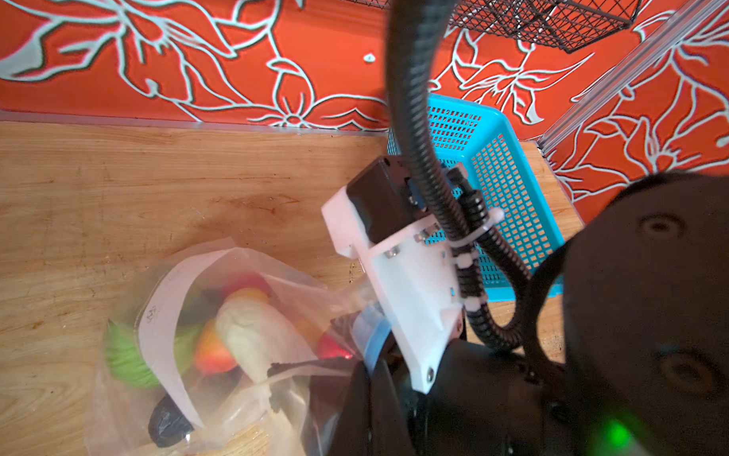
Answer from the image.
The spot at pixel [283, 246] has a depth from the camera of 402 mm.
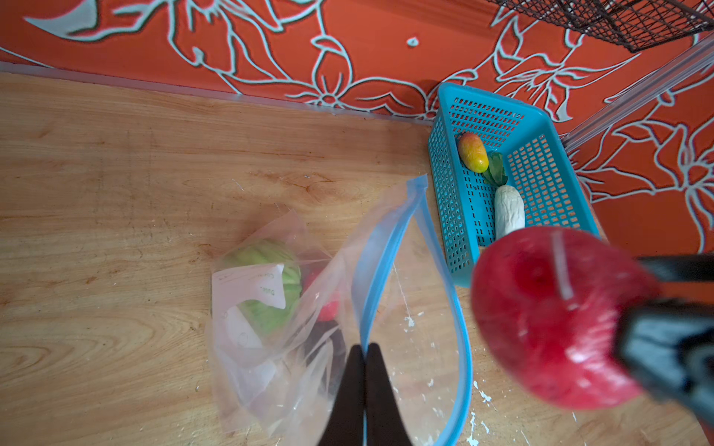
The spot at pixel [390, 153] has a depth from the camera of 486 mm.
